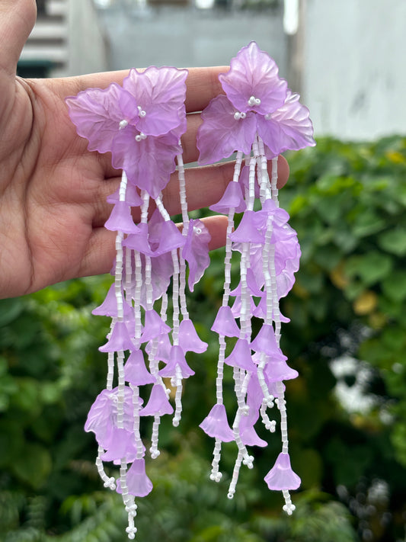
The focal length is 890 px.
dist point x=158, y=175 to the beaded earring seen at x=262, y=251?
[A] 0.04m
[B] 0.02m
[A]
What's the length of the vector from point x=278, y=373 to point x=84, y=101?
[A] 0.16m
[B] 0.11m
[B]
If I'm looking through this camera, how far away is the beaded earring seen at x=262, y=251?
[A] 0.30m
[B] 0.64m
[A]
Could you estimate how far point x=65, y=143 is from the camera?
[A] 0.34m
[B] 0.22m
[A]
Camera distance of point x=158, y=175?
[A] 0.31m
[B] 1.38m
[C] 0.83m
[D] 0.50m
[A]
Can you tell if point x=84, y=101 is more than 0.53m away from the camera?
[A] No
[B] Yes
[A]
